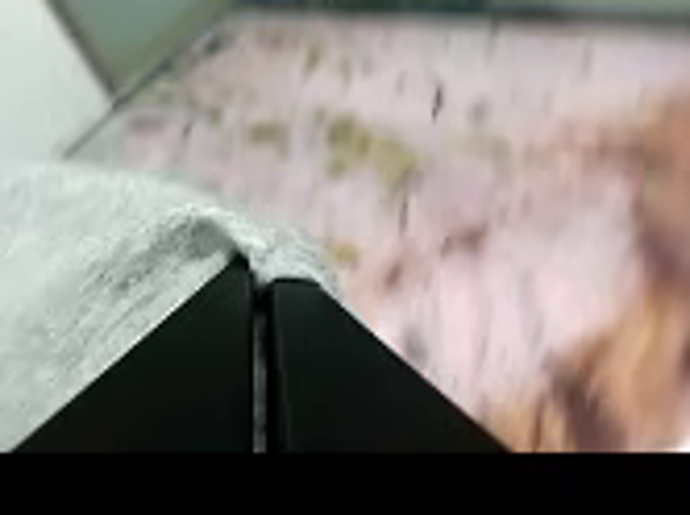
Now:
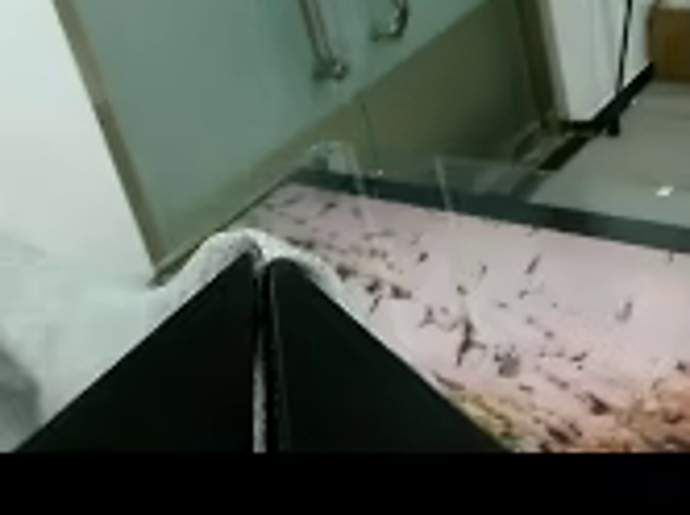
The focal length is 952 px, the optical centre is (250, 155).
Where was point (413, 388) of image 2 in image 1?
on the gripper
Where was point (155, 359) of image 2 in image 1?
on the gripper
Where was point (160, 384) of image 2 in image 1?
on the gripper
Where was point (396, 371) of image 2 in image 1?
on the gripper
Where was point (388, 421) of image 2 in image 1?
on the gripper
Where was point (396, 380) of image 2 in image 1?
on the gripper
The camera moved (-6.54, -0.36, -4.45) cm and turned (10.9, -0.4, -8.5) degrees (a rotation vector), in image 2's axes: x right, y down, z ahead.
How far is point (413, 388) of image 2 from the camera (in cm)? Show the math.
In image 1: it moves with the camera, so can't triangulate
Depth ≈ 14.1 cm
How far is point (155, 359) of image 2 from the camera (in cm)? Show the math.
In image 1: it moves with the camera, so can't triangulate
Depth ≈ 15.0 cm
